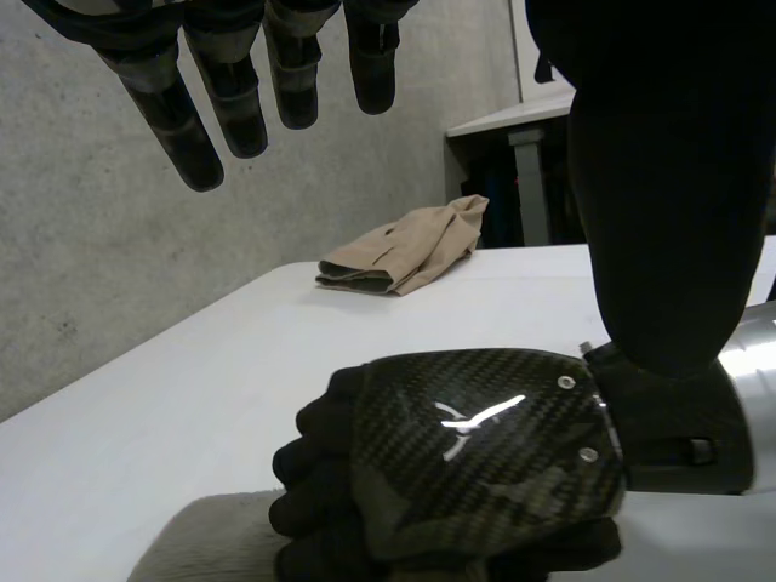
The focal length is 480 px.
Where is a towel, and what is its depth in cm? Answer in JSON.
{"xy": [403, 255], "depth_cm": 67.7}
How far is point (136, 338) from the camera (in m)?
0.75
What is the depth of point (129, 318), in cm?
73.8
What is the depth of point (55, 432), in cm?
53.2
